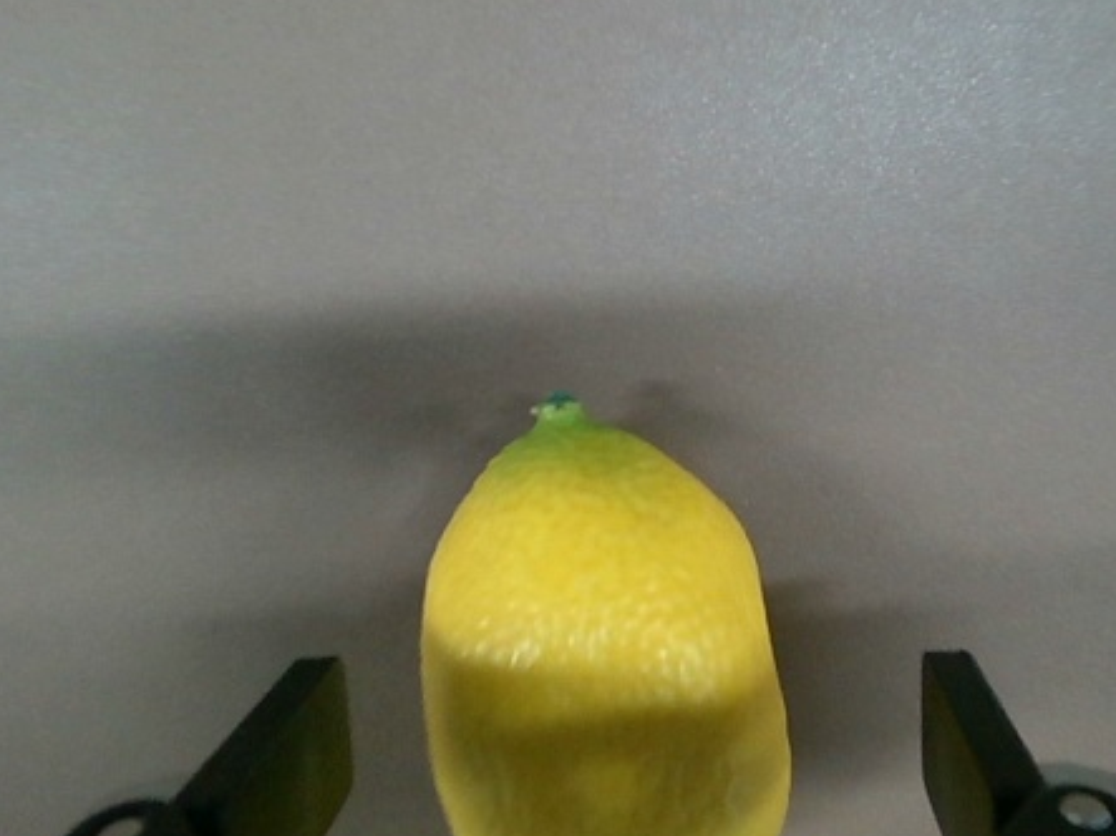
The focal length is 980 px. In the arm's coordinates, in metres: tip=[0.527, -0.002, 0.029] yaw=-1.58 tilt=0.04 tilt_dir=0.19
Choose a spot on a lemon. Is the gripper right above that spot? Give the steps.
Lemon: pixel (608, 749)
Going straight down, the gripper lands at: (637, 668)
Error right in the image ≈ -0.003 m
Error up in the image ≈ -0.001 m
Image right, in the arm's axes = (cos(yaw), sin(yaw)) = (cos(-1.58), sin(-1.58)) = (-0.009, -1.000)
Image up, in the arm's axes = (-sin(yaw), cos(yaw)) = (1.000, -0.009)
Move = error right × image right + error up × image up = -0.003 × (-0.009, -1.000) + (-0.001) × (1.000, -0.009) = (-0.001, 0.003) m
New position = tip + move = (0.527, -0.002) + (-0.001, 0.003) = (0.526, 0.001) m
Length of the move = √((-0.001)² + 0.003²) = 0.003 m
Lined up (within 0.02 m)? 0.003 < 0.02, so yes
